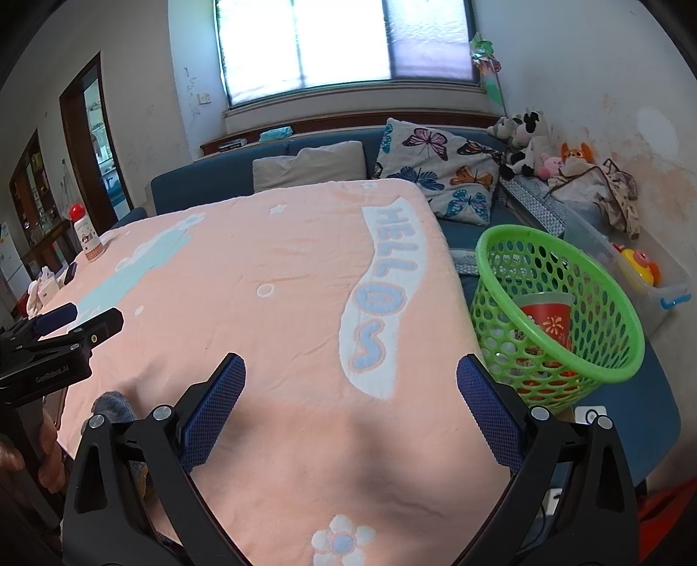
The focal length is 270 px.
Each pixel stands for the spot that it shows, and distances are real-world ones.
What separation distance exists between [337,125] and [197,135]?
987 millimetres

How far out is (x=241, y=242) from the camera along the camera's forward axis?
0.446m

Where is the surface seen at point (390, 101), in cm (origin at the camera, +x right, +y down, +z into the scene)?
(28.4, -130.3, 162.0)

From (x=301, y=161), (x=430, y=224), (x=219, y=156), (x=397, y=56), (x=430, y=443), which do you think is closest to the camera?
(x=430, y=443)

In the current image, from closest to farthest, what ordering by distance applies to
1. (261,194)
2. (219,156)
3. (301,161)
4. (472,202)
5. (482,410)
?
(482,410)
(261,194)
(472,202)
(301,161)
(219,156)

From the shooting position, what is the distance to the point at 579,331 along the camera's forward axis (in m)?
0.307

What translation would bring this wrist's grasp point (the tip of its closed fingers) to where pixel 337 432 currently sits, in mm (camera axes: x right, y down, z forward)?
(-11, 80, 53)

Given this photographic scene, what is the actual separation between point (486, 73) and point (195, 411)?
1726 mm

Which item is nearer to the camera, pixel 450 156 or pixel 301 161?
pixel 450 156

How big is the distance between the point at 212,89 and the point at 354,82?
1.113m

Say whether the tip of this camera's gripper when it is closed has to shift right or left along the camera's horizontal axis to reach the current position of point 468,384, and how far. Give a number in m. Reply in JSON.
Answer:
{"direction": "right", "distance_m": 0.048}

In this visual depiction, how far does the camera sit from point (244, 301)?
31.7cm

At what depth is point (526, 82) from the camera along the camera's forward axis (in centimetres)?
88.6

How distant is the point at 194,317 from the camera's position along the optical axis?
30.3cm

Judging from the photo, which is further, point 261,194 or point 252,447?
point 261,194

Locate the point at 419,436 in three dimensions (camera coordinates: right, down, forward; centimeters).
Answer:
(5.1, 11.7, 17.3)

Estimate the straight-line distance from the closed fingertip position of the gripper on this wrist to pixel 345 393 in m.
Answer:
0.100

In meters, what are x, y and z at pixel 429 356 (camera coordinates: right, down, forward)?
(0.071, 0.069, 0.230)

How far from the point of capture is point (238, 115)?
5.670ft

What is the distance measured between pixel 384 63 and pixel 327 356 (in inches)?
84.02

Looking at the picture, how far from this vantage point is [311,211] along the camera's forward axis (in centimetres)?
51.3

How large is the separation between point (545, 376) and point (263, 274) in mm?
362

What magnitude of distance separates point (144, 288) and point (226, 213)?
27.9 cm

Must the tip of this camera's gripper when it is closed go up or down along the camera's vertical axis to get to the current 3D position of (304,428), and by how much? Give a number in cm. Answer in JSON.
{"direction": "down", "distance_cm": 8.0}

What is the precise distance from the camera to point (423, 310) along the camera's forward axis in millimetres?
276

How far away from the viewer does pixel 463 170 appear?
1.073 meters
